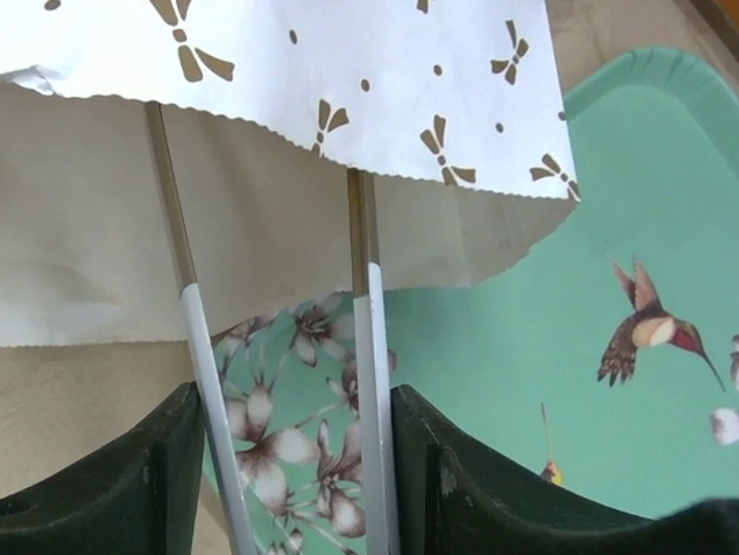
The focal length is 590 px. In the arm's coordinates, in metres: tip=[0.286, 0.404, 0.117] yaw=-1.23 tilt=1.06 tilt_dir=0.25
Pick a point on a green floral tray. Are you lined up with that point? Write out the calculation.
Green floral tray: at (691, 282)
Going straight down, the gripper lands at: (265, 409)
Error right in the image ≈ 0.207 m
Error up in the image ≈ 0.061 m
Image right, in the arm's axes = (cos(yaw), sin(yaw)) = (cos(-1.23), sin(-1.23)) = (0.334, -0.942)
Image up, in the arm's axes = (-sin(yaw), cos(yaw)) = (0.942, 0.334)
Move = error right * image right + error up * image up = 0.207 * (0.334, -0.942) + 0.061 * (0.942, 0.334) = (0.127, -0.175) m
New position = tip + move = (0.286, 0.404) + (0.127, -0.175) = (0.413, 0.229) m
Distance to move = sqrt(0.127^2 + (-0.175)^2) = 0.216 m
Lined up (within 0.02 m)? 0.216 >= 0.02, so no
